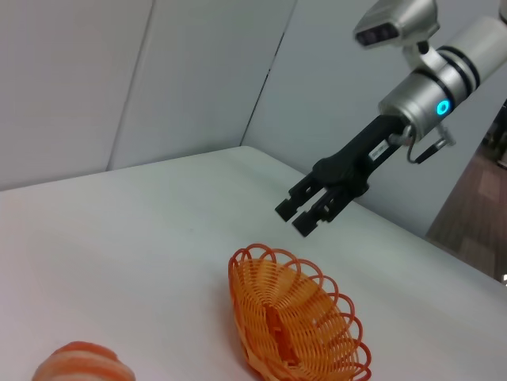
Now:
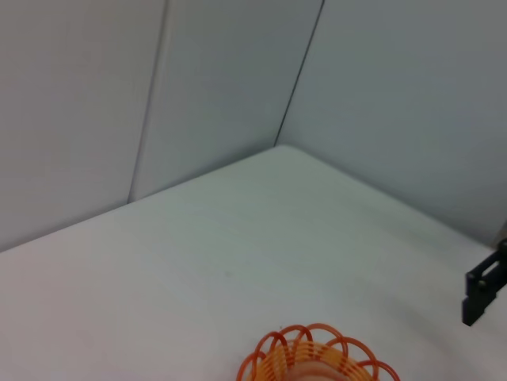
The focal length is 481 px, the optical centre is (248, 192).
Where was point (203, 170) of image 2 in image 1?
[173, 155]
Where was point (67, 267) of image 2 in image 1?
[53, 209]
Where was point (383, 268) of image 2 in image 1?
[325, 244]
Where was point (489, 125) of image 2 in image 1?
[421, 135]
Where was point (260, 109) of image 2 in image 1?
[227, 109]
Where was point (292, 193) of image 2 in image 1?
[252, 181]
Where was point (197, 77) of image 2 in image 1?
[175, 68]
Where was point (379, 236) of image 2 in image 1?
[324, 221]
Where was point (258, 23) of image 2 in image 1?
[230, 30]
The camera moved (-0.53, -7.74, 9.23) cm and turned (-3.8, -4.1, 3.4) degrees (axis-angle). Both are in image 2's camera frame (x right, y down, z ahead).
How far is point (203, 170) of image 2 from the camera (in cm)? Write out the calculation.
Match in image 1: (173, 155)
Lens distortion: small
With the camera's turn undone = (173, 155) rotated by (3.8, 4.1, -3.4) degrees = (205, 127)
Disparity in y = 127 - 170 = -43 px
Pixels from centre = 127 - 192 = -65 px
Depth = (focal length * move down - pixels from centre * move ahead) / disparity = (481 * (-7.74) - (-65) * 9.23) / (-43) = (-3722.94 - (-599.95)) / (-43) = -3122.99 / (-43) = 72.6 cm
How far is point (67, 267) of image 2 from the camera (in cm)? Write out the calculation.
Match in image 1: (53, 209)
Lens distortion: small
With the camera's turn undone = (53, 209) rotated by (3.8, 4.1, -3.4) degrees = (93, 187)
Disparity in y = 187 - 267 = -80 px
Pixels from centre = 187 - 192 = -5 px
Depth = (focal length * move down - pixels from centre * move ahead) / disparity = (481 * (-7.74) - (-5) * 9.23) / (-80) = (-3722.94 - (-46.15)) / (-80) = -3676.79 / (-80) = 46.0 cm
